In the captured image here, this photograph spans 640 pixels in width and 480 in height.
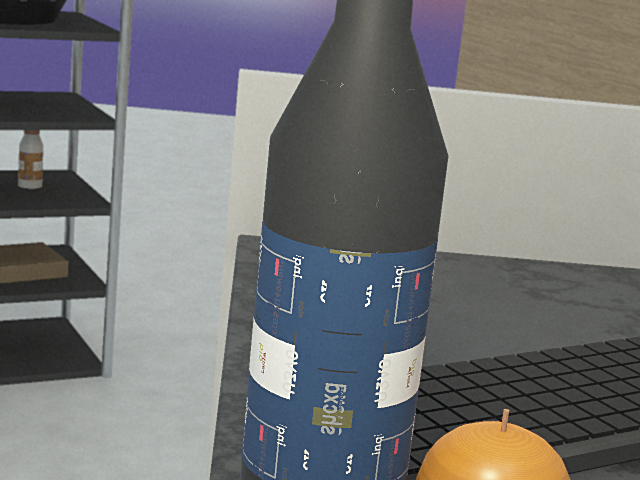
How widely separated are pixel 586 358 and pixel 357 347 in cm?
32.3

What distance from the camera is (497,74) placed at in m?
5.481

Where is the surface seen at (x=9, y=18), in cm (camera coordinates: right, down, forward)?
(-53.6, -38.2, 214.6)

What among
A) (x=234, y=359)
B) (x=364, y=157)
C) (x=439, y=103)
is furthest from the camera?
(x=439, y=103)

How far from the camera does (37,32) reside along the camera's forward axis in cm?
211.4

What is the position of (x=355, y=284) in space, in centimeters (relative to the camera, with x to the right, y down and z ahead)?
(1.4, 1.8, 50.4)

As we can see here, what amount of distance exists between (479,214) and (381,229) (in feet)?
1.855

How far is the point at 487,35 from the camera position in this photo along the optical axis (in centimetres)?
553.8

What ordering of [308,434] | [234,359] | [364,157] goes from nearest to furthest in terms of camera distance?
1. [364,157]
2. [308,434]
3. [234,359]

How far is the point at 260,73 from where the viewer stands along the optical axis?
3.349 ft

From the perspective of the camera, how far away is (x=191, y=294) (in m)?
2.862

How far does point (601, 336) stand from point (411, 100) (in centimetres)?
44.1

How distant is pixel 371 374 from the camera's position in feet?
1.699

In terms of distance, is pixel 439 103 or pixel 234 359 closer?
pixel 234 359

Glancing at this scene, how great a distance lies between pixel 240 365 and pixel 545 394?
187mm

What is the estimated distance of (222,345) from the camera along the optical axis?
108.0 centimetres

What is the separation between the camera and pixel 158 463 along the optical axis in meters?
2.035

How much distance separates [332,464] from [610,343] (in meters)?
0.355

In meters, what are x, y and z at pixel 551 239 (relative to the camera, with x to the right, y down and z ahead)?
(0.198, 0.000, 1.062)

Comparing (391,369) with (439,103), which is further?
(439,103)

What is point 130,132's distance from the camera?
4.522m

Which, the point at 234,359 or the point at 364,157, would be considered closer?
the point at 364,157

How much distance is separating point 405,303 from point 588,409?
24.1cm
